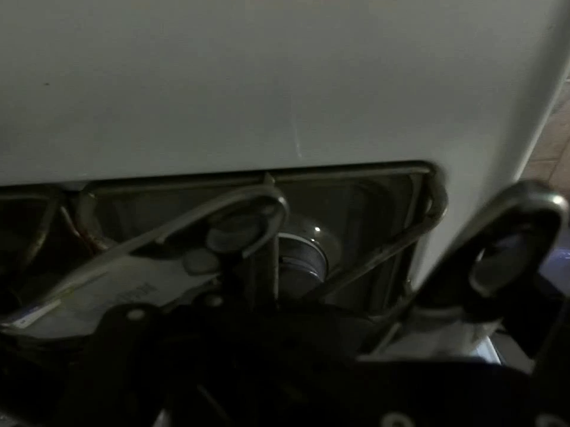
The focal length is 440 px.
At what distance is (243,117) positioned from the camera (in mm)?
222

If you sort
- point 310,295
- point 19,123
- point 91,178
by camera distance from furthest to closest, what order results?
point 310,295 > point 91,178 > point 19,123

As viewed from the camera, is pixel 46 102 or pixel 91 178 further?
pixel 91 178

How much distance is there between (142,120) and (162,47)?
0.127 ft

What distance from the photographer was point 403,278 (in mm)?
328

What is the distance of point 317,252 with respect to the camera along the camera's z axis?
31.2 cm

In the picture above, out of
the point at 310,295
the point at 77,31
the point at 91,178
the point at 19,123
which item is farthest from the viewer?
the point at 310,295

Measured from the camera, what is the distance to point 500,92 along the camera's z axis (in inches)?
8.96

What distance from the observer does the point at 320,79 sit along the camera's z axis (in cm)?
21.3

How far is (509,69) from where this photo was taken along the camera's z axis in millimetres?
219

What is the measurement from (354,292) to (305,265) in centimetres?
5.6

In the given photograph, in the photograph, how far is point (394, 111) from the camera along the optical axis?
0.23m

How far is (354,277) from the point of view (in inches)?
10.70

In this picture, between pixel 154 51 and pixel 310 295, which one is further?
pixel 310 295

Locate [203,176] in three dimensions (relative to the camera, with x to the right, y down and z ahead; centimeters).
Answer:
(-4.6, -2.1, 24.5)

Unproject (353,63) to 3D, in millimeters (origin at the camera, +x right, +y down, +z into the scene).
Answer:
(33, -72, 209)

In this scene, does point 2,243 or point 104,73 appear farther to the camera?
point 2,243

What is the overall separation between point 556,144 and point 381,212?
1.33 meters

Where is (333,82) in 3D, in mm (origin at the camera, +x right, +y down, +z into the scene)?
(24, -65, 214)

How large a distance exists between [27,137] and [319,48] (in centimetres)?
14.8

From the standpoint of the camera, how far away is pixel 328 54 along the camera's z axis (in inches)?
8.06

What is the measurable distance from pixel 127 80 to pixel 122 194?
0.07 meters

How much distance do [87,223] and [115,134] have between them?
0.190 ft
